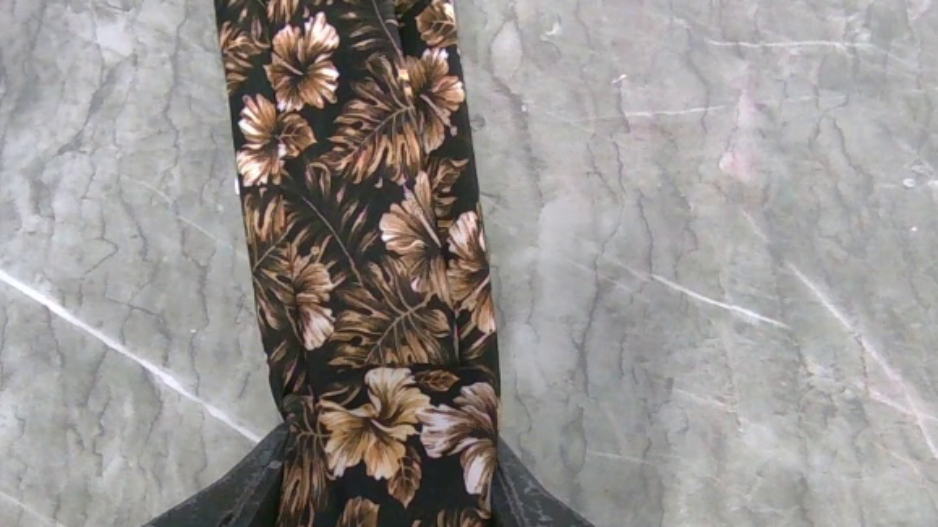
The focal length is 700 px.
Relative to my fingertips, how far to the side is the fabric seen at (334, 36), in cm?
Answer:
1.7 centimeters left.
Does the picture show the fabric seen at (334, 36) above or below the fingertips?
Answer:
Above.
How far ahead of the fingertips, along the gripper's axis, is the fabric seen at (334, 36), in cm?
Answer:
8.8 centimeters.
